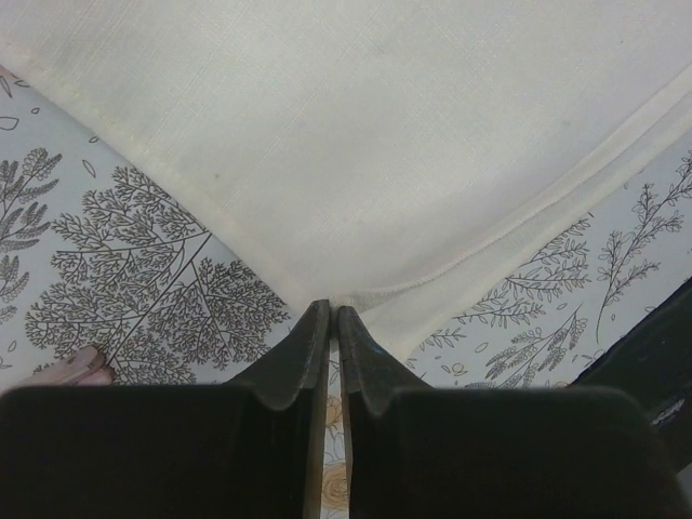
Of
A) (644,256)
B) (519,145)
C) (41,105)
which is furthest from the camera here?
(644,256)

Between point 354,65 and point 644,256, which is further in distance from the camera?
point 644,256

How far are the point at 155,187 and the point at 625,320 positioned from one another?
24.9 centimetres

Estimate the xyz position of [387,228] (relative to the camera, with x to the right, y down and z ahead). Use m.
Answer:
(0.022, -0.016, 0.190)

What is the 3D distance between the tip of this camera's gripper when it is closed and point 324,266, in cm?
4.7

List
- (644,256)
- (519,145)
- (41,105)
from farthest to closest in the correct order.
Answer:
(644,256) > (519,145) > (41,105)

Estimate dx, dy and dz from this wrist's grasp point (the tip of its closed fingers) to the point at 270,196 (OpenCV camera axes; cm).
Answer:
(-2.7, -4.6, 3.1)

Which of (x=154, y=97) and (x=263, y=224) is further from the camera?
(x=263, y=224)

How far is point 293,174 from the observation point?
0.178m

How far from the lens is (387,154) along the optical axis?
18.0 cm

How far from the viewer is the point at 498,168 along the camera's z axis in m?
0.187

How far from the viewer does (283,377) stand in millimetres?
82

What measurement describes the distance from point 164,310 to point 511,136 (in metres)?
0.173

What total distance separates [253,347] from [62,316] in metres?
0.086

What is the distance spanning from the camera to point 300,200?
0.597ft

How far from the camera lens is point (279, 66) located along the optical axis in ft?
0.535

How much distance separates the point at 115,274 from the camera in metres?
0.184

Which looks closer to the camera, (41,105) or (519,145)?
(41,105)

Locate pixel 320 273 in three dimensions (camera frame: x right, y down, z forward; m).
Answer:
(-0.008, 0.004, 0.194)

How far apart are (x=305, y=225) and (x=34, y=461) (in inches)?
6.26

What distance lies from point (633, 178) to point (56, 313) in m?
0.275

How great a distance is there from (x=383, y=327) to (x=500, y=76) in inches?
4.86

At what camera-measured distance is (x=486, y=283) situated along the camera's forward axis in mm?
210

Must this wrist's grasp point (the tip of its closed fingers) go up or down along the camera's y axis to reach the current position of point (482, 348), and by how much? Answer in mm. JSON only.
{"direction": "down", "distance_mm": 27}

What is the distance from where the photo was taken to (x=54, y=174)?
0.167 meters

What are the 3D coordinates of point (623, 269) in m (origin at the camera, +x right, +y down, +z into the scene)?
(0.149, 0.003, 0.219)

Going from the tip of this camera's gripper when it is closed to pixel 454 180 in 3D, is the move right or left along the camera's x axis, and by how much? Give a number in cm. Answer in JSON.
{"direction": "right", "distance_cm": 5.3}
